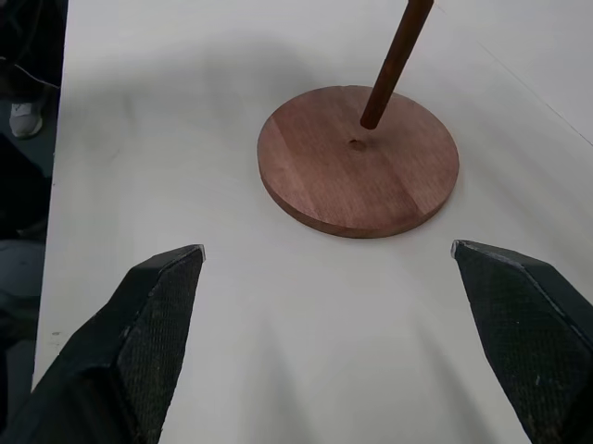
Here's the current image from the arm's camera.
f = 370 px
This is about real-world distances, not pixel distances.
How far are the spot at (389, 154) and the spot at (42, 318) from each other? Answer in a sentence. I get 9.2in.
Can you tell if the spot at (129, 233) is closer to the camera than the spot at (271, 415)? no
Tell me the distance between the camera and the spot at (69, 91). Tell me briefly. Around 12.3in.
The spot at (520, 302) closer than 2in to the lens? no
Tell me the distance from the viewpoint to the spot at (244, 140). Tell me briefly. 10.8in from the camera.
